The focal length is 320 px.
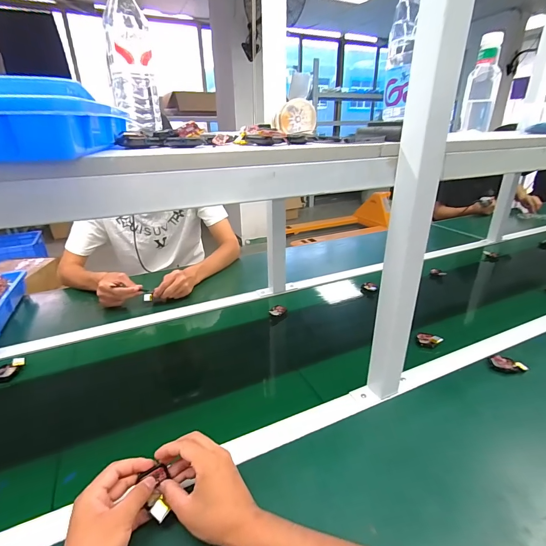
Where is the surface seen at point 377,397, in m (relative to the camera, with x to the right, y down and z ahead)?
(0.180, 0.214, 0.554)

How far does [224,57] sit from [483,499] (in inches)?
111.26

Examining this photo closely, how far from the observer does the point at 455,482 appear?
0.43 meters

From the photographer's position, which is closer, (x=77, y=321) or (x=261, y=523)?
(x=261, y=523)

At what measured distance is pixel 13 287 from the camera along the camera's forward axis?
2.740 ft

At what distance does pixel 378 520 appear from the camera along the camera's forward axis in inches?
15.57

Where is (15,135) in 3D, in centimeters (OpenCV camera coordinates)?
(-18.9, -10.1, 23.6)

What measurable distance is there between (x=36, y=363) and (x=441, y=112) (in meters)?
0.82

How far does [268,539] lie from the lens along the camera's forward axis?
323mm

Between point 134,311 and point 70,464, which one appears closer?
point 70,464

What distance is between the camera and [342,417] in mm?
515

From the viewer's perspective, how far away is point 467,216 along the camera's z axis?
4.845ft

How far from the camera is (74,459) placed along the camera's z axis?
46.5cm

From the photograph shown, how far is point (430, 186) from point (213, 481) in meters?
0.44

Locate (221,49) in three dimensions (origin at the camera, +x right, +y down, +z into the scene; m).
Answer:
(-0.383, -1.672, 2.403)

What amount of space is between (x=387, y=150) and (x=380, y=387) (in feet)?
1.27

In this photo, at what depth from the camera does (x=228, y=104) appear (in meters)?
2.50

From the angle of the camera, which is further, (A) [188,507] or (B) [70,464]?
(B) [70,464]

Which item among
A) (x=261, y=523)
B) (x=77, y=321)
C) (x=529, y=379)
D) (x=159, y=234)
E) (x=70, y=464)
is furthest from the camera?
(x=159, y=234)

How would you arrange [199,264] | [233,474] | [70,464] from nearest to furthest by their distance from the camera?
[233,474]
[70,464]
[199,264]

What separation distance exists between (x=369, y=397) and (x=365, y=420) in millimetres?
47

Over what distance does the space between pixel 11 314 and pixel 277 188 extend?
0.81 m

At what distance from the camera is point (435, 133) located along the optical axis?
1.275 feet
